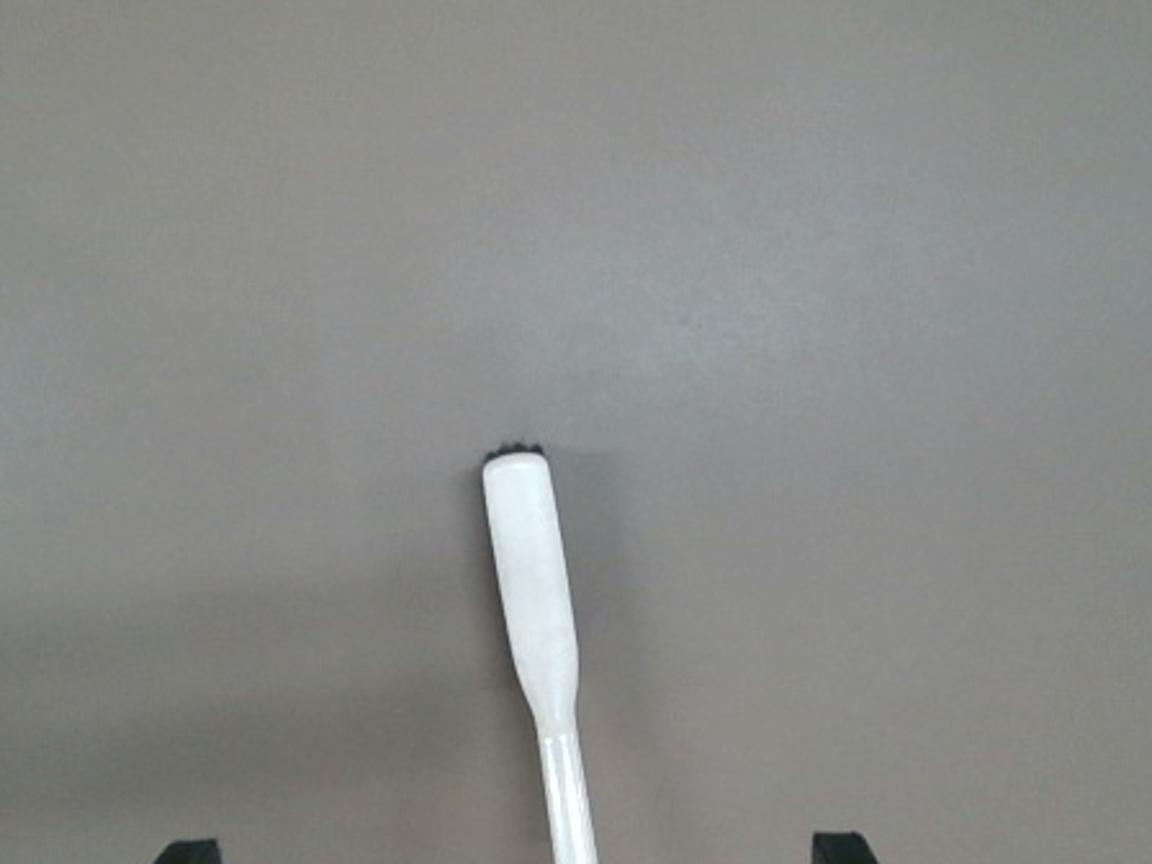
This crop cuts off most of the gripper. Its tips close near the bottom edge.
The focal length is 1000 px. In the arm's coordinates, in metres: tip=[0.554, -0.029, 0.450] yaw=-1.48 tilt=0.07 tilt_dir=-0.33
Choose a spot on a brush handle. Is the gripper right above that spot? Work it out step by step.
Brush handle: at (559, 749)
Going straight down, the gripper lands at: (540, 554)
Offset right in the image ~ 0.009 m
Offset up in the image ~ -0.116 m
Image right, in the arm's axes = (cos(yaw), sin(yaw)) = (cos(-1.48), sin(-1.48)) = (0.091, -0.996)
Image up, in the arm's axes = (-sin(yaw), cos(yaw)) = (0.996, 0.091)
Move = offset right * image right + offset up * image up = 0.009 * (0.091, -0.996) + (-0.116) * (0.996, 0.091) = (-0.115, -0.020) m
Target = tip + move = (0.554, -0.029) + (-0.115, -0.020) = (0.439, -0.049) m
Length of the move = sqrt((-0.115)**2 + (-0.020)**2) = 0.117 m
Lined up (within 0.02 m)? 0.117 >= 0.02, so no
